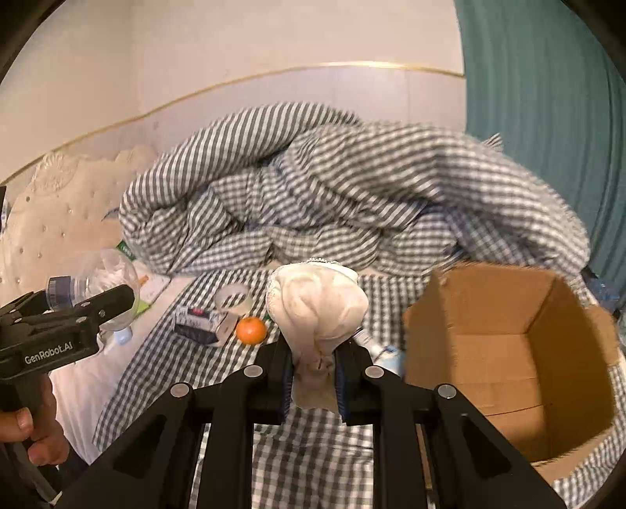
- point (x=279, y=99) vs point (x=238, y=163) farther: point (x=279, y=99)
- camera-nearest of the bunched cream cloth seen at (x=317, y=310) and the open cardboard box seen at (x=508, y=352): the bunched cream cloth
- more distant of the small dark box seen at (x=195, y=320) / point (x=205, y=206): point (x=205, y=206)
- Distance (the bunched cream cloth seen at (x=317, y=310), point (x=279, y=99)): 134 centimetres
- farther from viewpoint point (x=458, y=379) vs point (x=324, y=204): point (x=324, y=204)
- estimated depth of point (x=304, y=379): 11 centimetres
